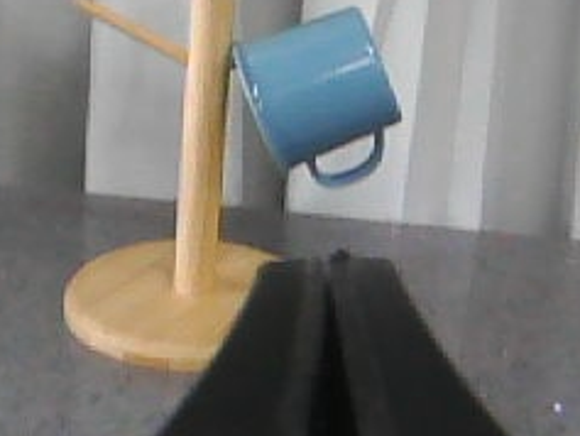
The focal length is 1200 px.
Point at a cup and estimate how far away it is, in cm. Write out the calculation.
Pixel: (316, 84)
Edges: (259, 126), (385, 77)
Apparent size = √((385 − 259)² + (126 − 77)²) = 135 px
Real size ≈ 6.7 cm
Distance from the camera = focal length × real size / apparent size = 1200 × 6.7 / 135 = 59.6 cm
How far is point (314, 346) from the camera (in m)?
0.094
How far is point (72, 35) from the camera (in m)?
0.792
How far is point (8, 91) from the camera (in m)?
0.795
